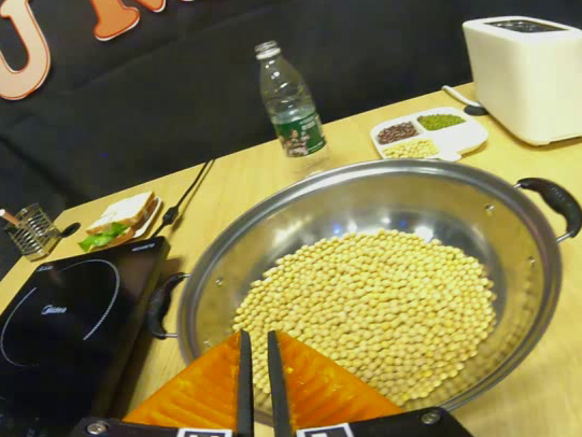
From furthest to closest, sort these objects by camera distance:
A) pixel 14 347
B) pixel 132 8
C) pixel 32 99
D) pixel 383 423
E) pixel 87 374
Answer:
pixel 32 99
pixel 132 8
pixel 14 347
pixel 87 374
pixel 383 423

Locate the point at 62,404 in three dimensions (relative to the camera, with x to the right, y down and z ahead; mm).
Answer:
(-177, 183, 198)

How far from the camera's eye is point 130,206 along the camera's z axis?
569 mm

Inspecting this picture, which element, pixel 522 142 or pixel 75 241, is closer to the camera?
pixel 522 142

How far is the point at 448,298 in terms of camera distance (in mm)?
238

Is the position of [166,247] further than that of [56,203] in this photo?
No

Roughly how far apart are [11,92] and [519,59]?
3.452ft

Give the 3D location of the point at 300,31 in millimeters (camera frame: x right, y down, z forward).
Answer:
(31, -437, 622)

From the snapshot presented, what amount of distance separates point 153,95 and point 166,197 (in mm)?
270

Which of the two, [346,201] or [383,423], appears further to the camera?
[346,201]

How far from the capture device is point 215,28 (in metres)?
0.598

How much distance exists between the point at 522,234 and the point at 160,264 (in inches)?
14.00

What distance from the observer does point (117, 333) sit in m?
0.270

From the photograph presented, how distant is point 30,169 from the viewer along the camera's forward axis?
780mm

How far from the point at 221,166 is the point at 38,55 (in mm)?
560

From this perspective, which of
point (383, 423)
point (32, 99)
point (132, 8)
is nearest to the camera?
point (383, 423)

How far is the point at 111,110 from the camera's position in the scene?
2.266 ft

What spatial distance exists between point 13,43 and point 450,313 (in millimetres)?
1010

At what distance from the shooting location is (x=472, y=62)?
0.455 m

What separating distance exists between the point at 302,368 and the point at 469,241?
21.4 cm

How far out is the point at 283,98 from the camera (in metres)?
0.404

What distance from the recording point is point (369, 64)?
677 mm

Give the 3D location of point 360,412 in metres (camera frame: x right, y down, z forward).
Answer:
(0.024, 0.069, 0.090)
